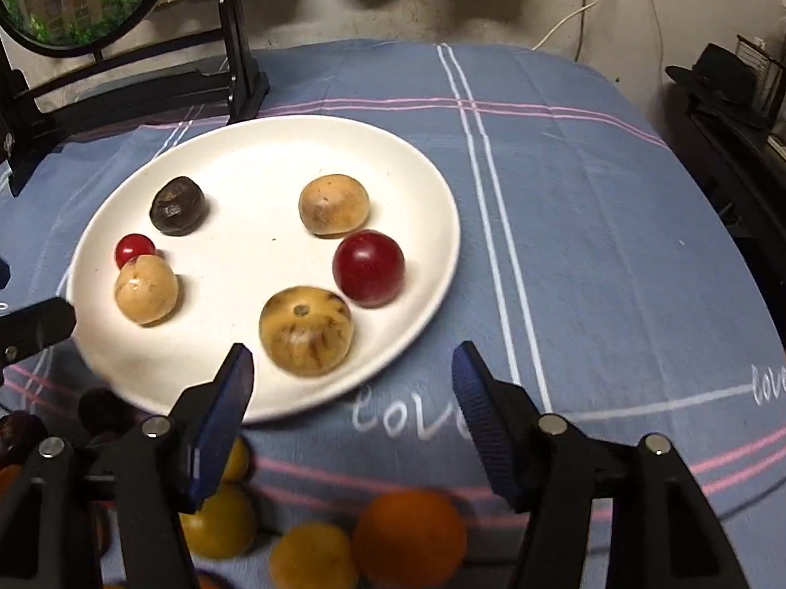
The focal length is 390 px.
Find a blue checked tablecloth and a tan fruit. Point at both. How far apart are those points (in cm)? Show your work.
Blue checked tablecloth: pixel (579, 219), depth ~ 23.3 cm
Tan fruit: pixel (307, 330), depth ~ 16.6 cm
Gap in the image plane ~ 18.4 cm
Depth gap = 23.3 - 16.6 = 6.7 cm
Distance = sqrt(gap in the image plane**2 + depth gap**2) = sqrt(18.4**2 + 6.7**2) = 19.6 cm
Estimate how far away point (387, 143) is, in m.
0.277
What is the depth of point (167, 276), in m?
0.205
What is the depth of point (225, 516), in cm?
11.9
